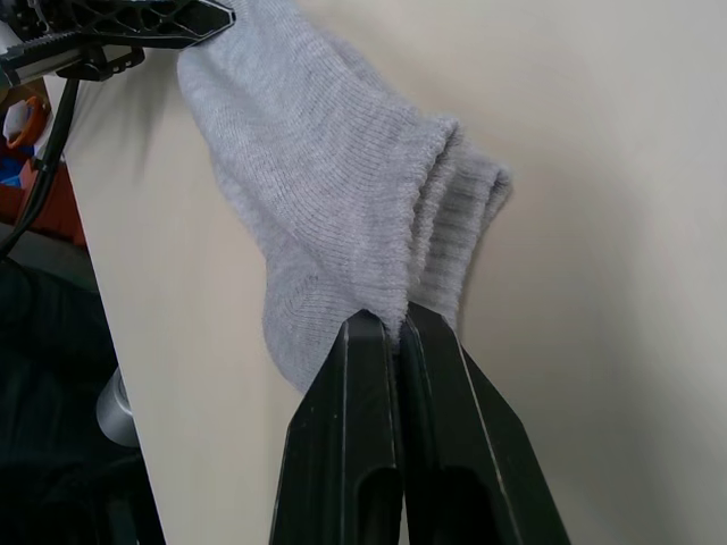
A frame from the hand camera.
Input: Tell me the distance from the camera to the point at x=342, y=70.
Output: 13.3 centimetres.
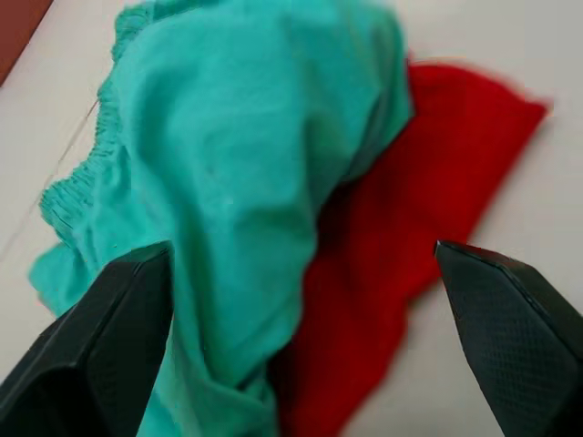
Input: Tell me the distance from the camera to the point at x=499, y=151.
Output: 11.9 centimetres.
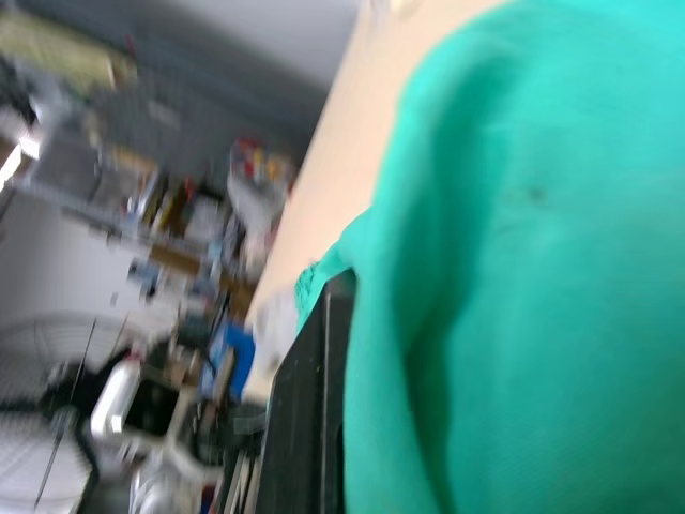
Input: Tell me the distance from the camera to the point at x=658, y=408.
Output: 7.6 centimetres.
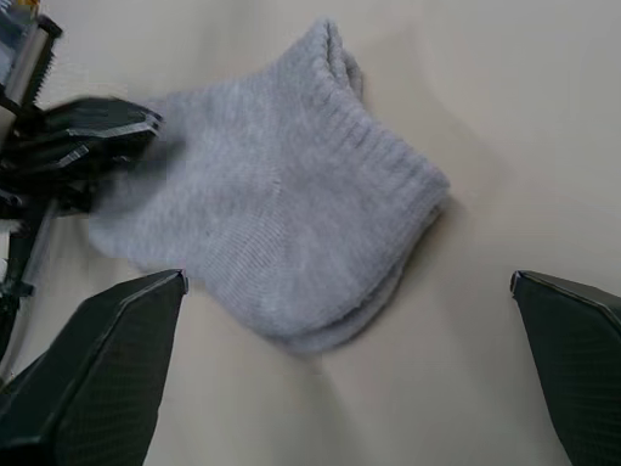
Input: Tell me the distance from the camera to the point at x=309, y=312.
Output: 13.6 centimetres.
